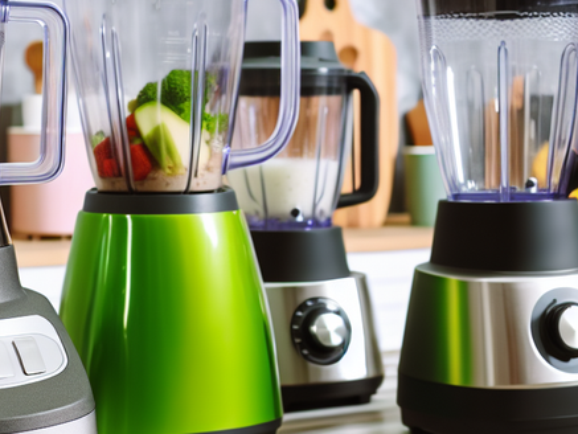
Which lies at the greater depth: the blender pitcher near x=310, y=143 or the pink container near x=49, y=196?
the pink container

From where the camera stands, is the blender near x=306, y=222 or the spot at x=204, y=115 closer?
the spot at x=204, y=115

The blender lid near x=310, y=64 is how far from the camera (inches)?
60 in

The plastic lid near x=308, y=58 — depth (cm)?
154 cm

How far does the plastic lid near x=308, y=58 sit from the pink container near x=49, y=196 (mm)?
493 mm

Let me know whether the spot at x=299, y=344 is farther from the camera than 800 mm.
yes

